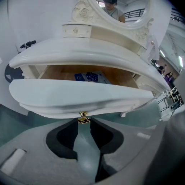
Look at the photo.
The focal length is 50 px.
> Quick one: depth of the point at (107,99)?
Maybe 108 mm.
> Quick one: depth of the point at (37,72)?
Maybe 146 mm.
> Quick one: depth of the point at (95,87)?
Maybe 104 mm.
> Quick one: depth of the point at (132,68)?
Maybe 133 mm.
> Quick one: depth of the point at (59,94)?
Maybe 91 mm.
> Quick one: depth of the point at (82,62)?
Maybe 105 mm.
